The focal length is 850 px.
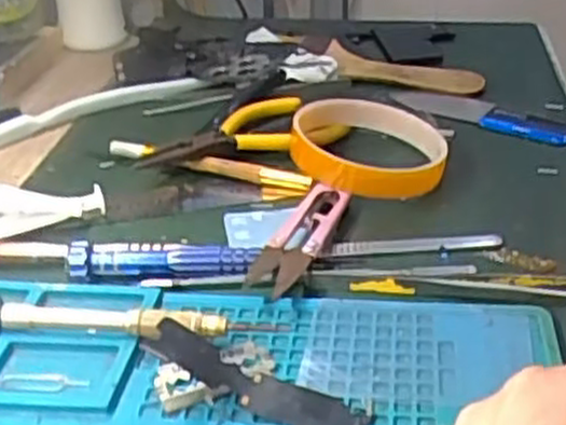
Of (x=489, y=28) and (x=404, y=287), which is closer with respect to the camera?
(x=404, y=287)

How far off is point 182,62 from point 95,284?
25.2cm

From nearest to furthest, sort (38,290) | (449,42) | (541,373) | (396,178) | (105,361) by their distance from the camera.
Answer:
(541,373), (105,361), (38,290), (396,178), (449,42)

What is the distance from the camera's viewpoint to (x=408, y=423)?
29.2cm

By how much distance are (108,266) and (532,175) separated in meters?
0.218

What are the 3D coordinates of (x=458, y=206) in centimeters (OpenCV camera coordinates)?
(8.6, -0.3, 40.7)

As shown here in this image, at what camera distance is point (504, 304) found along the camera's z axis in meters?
0.339

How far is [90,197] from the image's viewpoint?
0.415 m

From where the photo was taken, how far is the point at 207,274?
0.368 meters

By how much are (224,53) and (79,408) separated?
1.125 ft

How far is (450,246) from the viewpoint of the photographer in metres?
0.378

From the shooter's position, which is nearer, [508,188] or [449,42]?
[508,188]

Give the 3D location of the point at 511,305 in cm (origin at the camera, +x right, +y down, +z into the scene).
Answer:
(9.3, 3.8, 33.9)

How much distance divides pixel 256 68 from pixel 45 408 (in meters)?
0.294

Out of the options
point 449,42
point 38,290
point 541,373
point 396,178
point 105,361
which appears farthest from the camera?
point 449,42

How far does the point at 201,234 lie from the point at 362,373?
12.4cm

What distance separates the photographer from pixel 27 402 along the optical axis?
1.018 feet

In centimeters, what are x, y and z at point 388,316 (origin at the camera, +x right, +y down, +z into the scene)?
(4.2, 4.1, 33.8)

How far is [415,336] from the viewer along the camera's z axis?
0.328 m

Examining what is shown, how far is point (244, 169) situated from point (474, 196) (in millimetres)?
120

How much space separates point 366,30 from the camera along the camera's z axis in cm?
62.5

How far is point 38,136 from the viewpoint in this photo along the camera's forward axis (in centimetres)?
50.6

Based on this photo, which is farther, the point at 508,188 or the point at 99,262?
the point at 508,188
